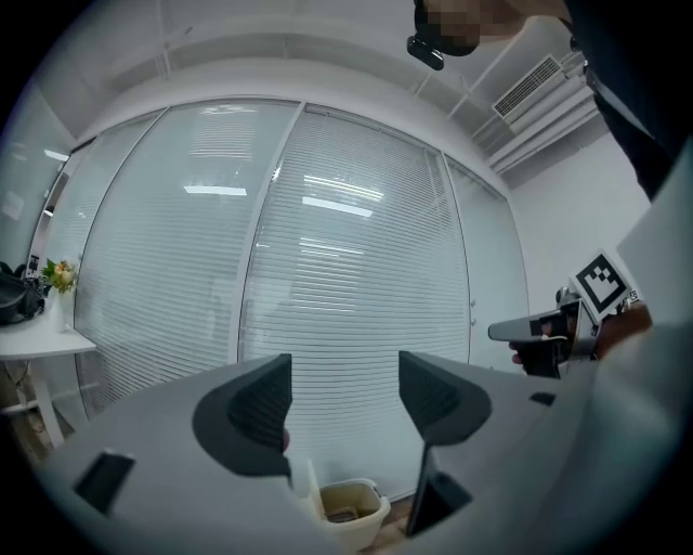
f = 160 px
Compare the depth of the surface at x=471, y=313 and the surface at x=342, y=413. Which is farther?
the surface at x=471, y=313
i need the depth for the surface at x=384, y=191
around 53.6 cm
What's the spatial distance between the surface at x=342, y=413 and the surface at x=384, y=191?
around 74.4 cm
